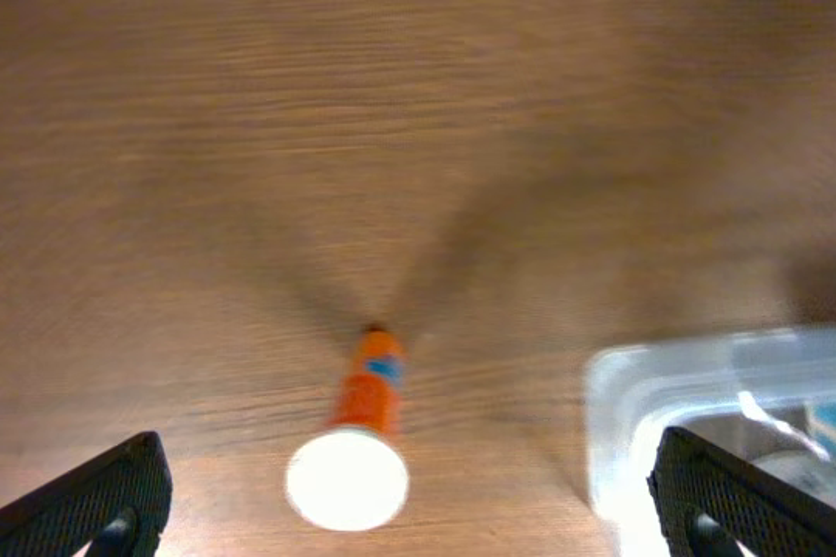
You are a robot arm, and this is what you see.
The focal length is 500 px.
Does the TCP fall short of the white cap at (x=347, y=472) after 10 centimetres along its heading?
no

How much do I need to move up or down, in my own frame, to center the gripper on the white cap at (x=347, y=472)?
down: 5.5 centimetres

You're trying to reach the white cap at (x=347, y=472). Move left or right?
left

